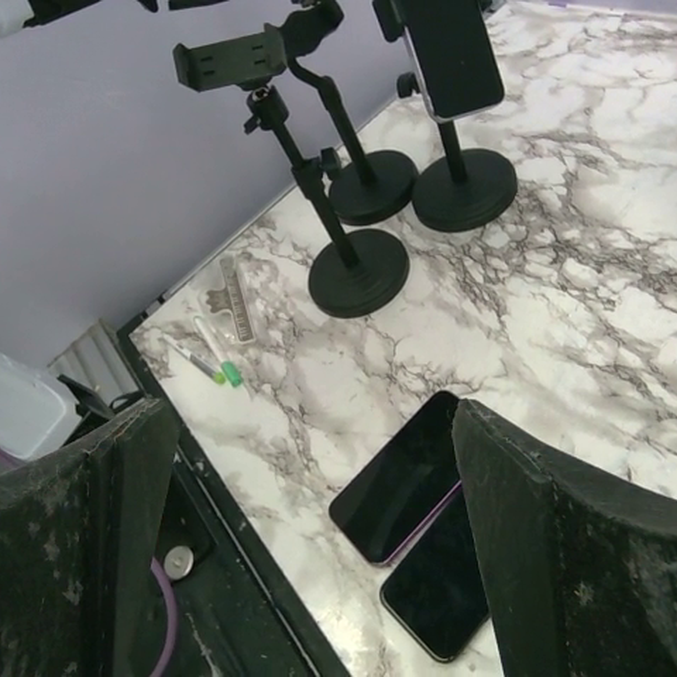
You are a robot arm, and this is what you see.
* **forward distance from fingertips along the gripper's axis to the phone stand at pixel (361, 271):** 34.8cm
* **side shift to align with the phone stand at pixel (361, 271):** 3.8cm to the right
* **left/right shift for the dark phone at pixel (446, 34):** 9.4cm to the right
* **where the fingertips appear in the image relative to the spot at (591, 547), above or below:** above
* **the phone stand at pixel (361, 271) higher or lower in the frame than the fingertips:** higher
